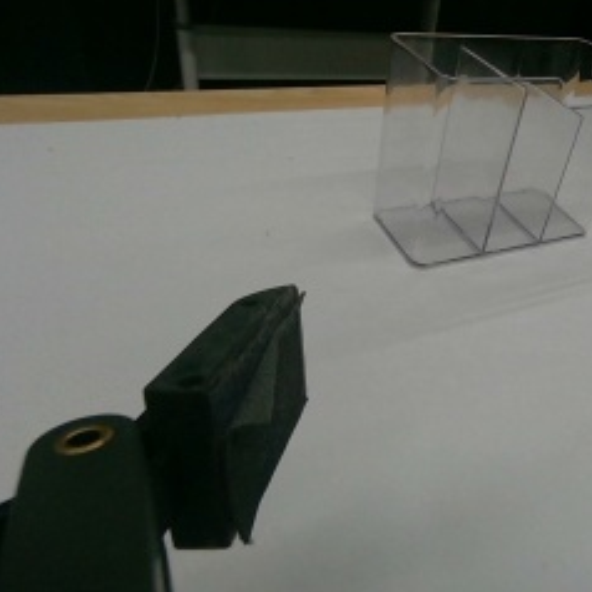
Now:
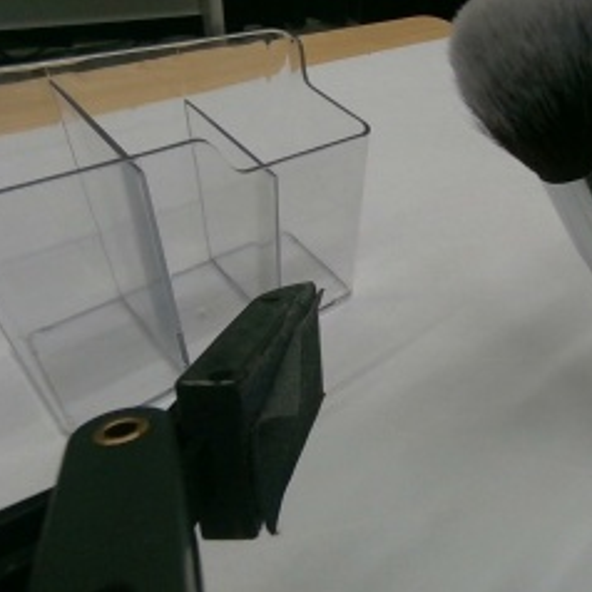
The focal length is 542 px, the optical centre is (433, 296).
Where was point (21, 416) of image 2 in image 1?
[381, 250]
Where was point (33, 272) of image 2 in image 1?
[458, 134]
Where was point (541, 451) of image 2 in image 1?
out of view
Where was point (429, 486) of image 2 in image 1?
out of view
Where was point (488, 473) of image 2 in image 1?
out of view
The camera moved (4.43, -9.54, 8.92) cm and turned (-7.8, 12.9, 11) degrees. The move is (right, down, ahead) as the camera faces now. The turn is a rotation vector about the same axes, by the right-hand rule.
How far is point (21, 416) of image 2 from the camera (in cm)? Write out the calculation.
In image 1: (381, 250)
Lens distortion: small
Without the rotation = (381, 250) rotated by (7.8, -12.9, -11) degrees = (235, 194)
Shift in y = 194 - 416 = -222 px
Pixels from centre = 194 - 296 = -102 px
Depth = (focal length × move down - pixels from centre × move ahead) / shift = (542 × (-9.54) - (-102) × 8.92) / (-222) = (-5170.68 - (-909.84)) / (-222) = -4260.84 / (-222) = 19.2 cm
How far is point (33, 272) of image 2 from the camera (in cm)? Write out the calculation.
In image 1: (458, 134)
Lens distortion: small
Without the rotation = (458, 134) rotated by (7.8, -12.9, -11) degrees = (292, 55)
Shift in x = 292 - 33 = 259 px
Pixels from centre = 292 - 433 = -141 px
Depth = (focal length × move right - pixels from centre × move ahead) / shift = (542 × 4.43 - (-141) × 8.92) / 259 = (2401.06 - (-1257.72)) / 259 = 3658.78 / 259 = 14.1 cm
